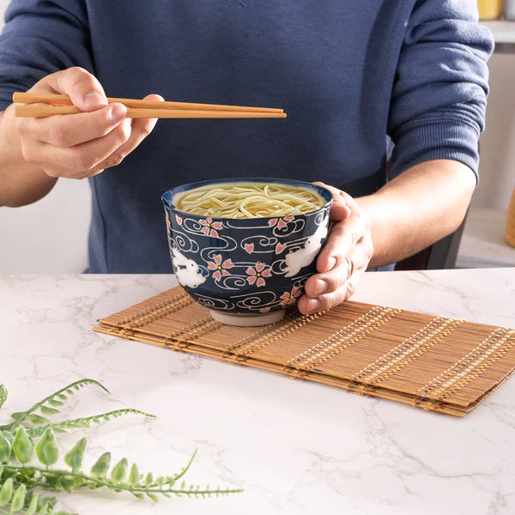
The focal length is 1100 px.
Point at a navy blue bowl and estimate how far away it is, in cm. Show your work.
Pixel: (245, 257)
Endpoints: (171, 257), (318, 251)
Size in the image = sqrt((318 - 171)^2 + (257 - 251)^2) = 147 px
Real size ≈ 11.0 cm
Depth = focal length * real size / size in the image = 1100 * 11.0 / 147 = 82.3 cm
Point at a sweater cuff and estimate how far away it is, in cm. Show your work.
Pixel: (437, 145)
Endpoints: (393, 150), (477, 141)
Size in the image = sqrt((477 - 393)^2 + (150 - 141)^2) = 84 px
Real size ≈ 9.2 cm
Depth = focal length * real size / size in the image = 1100 * 9.2 / 84 = 120.5 cm
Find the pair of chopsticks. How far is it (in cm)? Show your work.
Pixel: (136, 108)
Endpoints: (13, 100), (283, 113)
Size in the image = sqrt((283 - 13)^2 + (113 - 100)^2) = 270 px
Real size ≈ 20.8 cm
Depth = focal length * real size / size in the image = 1100 * 20.8 / 270 = 84.7 cm
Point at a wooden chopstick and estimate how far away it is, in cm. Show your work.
Pixel: (151, 112)
Endpoints: (15, 110), (285, 115)
Size in the image = sqrt((285 - 15)^2 + (115 - 110)^2) = 270 px
Real size ≈ 20.2 cm
Depth = focal length * real size / size in the image = 1100 * 20.2 / 270 = 82.3 cm
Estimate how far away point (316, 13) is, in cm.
119.7
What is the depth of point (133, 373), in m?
0.775
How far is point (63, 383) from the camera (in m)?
0.762
